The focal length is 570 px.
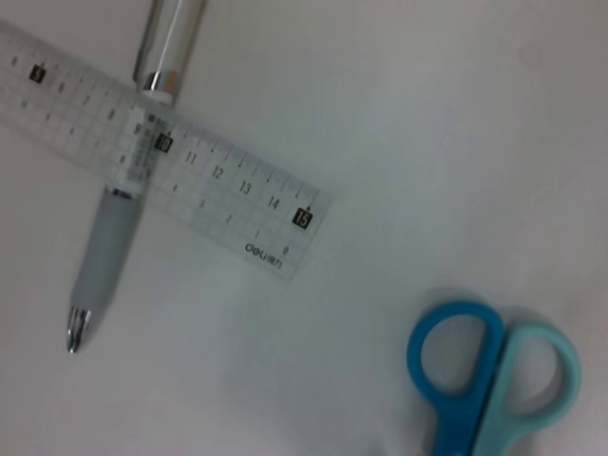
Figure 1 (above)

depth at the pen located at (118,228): 185 mm
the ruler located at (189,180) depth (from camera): 185 mm
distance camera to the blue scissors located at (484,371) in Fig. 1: 176 mm
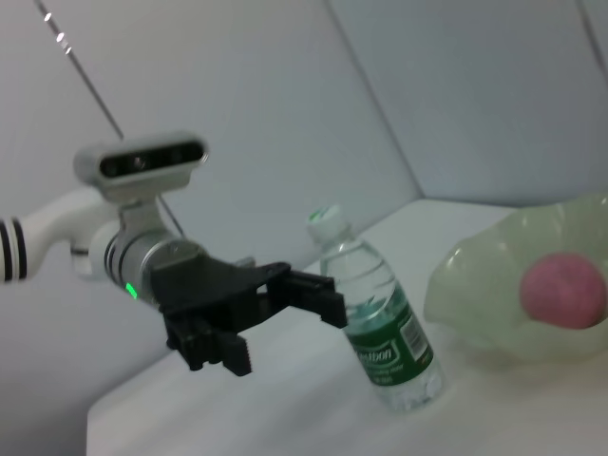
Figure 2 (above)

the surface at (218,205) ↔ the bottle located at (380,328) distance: 471 mm
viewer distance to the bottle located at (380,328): 445 mm
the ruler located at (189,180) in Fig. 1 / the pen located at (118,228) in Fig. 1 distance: 27 mm
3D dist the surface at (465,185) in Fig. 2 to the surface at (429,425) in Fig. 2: 461 mm
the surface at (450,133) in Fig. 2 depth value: 787 mm
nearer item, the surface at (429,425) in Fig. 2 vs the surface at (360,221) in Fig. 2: the surface at (429,425) in Fig. 2
